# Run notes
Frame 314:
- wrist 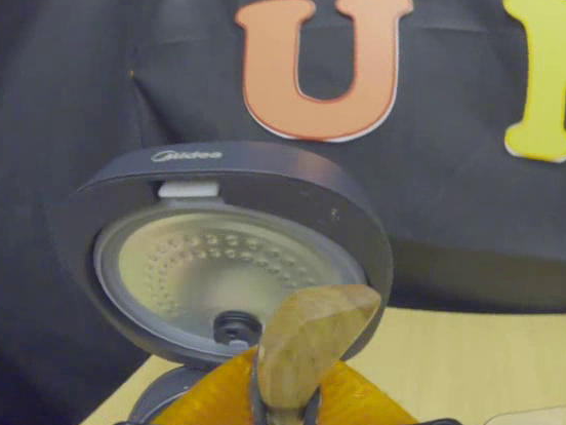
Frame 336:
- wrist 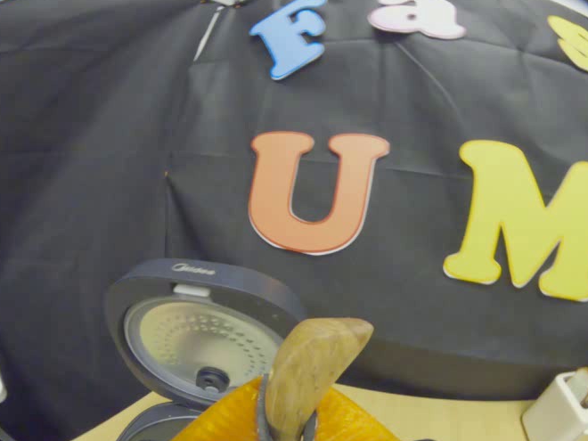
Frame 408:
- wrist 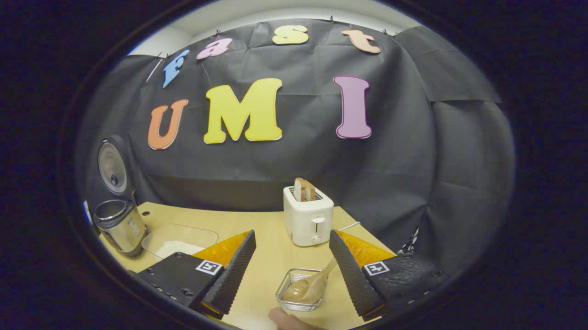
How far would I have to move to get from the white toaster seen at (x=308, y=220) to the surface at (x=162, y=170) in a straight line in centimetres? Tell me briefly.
Around 76 centimetres, point to point.
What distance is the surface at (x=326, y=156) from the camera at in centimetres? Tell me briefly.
Its depth is about 57 centimetres.
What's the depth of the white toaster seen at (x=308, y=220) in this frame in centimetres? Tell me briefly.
Roughly 38 centimetres.
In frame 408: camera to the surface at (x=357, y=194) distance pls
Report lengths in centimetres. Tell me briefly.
Approximately 64 centimetres.
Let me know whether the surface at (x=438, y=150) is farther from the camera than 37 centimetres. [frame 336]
yes
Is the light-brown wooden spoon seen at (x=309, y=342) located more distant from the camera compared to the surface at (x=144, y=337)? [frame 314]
no
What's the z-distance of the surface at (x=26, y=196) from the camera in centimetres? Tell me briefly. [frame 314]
Looks like 63 centimetres.
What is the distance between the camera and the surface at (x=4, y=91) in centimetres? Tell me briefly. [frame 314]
It's about 52 centimetres away.
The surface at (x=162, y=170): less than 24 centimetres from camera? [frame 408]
no
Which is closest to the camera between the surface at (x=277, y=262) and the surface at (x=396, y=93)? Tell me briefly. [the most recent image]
The nearer one is the surface at (x=277, y=262).
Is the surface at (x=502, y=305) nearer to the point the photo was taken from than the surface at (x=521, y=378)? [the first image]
no
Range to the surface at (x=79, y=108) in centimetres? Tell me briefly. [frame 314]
60 centimetres.
